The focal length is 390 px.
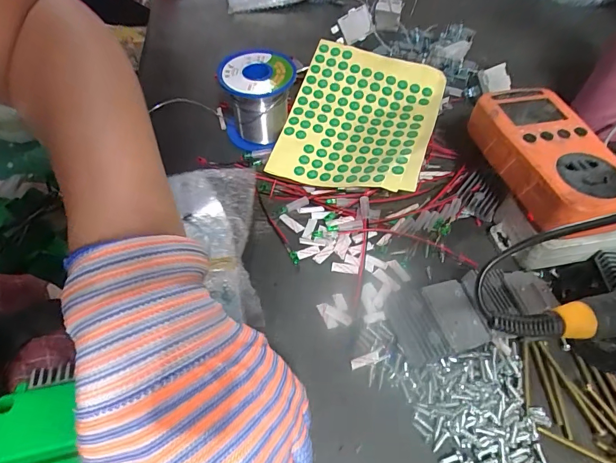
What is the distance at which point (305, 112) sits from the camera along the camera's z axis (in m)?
0.367

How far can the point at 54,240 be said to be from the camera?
89.5 cm

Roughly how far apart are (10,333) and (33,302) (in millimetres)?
37

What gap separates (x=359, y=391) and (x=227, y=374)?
4.58 inches

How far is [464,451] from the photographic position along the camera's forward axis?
21.7cm

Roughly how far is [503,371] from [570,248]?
0.103 metres

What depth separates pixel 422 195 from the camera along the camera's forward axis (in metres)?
0.330

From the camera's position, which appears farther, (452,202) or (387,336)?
(452,202)

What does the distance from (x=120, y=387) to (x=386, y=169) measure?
248 mm

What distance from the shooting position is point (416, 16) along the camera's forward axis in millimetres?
604

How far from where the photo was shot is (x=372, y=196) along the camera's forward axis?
1.060 ft

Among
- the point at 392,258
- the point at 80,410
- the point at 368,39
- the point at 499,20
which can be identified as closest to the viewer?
the point at 80,410

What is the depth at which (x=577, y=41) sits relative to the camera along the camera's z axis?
1.730 feet

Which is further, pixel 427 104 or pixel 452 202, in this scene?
pixel 427 104

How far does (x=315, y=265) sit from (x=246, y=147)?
0.146m

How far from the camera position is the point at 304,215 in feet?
1.029

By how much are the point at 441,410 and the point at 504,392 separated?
41mm

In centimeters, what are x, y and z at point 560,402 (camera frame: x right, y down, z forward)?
(15.1, 10.3, 23.4)

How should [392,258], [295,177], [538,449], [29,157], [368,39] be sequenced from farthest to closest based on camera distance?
1. [29,157]
2. [368,39]
3. [295,177]
4. [392,258]
5. [538,449]

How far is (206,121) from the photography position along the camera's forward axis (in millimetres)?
383

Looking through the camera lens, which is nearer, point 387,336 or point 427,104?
point 387,336

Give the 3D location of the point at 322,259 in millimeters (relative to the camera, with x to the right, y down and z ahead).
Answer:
(11, 21, 289)

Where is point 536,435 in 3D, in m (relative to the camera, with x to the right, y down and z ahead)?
(0.130, 0.116, 0.221)
